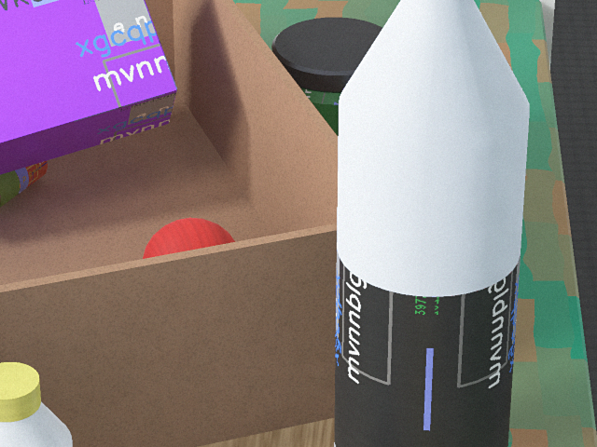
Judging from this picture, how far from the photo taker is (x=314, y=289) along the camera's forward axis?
1.14 meters

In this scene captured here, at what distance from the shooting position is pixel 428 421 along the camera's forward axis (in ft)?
3.43

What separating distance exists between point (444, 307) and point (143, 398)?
0.20 metres

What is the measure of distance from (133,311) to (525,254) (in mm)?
319

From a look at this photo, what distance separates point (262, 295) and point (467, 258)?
16.3 cm

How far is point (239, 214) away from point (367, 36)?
137 mm

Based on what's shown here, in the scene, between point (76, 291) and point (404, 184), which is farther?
point (76, 291)

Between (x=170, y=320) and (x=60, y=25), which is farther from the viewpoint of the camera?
(x=60, y=25)

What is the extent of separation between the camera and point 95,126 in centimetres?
133.2

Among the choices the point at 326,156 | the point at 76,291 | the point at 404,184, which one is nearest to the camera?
the point at 404,184

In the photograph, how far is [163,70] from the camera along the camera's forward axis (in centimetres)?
132.3

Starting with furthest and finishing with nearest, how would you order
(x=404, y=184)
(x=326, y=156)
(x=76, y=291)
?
(x=326, y=156)
(x=76, y=291)
(x=404, y=184)

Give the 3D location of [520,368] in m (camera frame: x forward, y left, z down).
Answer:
(1.231, -0.126, 0.082)

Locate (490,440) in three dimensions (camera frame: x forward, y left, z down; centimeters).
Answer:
(106.8, -9.4, 10.7)

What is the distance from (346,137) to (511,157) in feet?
0.25

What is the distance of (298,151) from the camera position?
4.151ft

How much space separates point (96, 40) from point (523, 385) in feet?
1.10

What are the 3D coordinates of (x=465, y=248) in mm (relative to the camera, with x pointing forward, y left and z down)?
(997, -77, 11)

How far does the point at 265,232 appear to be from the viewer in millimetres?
1349

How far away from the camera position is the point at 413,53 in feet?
3.18

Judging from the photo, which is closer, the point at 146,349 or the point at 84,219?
the point at 146,349

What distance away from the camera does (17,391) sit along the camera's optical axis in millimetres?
1002

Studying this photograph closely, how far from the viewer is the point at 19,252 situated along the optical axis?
1327 mm
